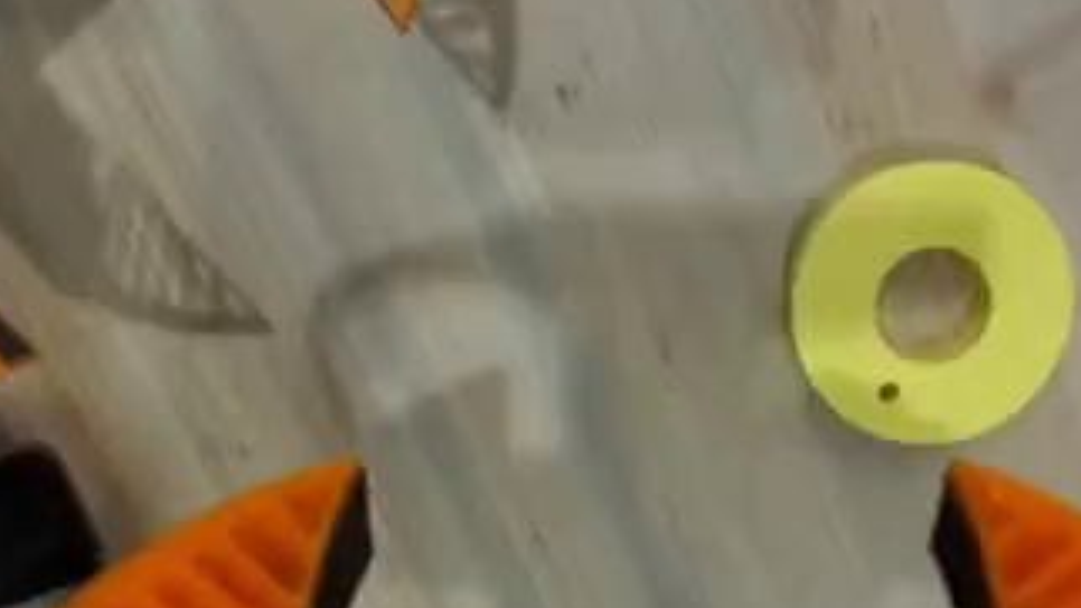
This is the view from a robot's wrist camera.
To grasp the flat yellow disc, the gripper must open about 89 millimetres.
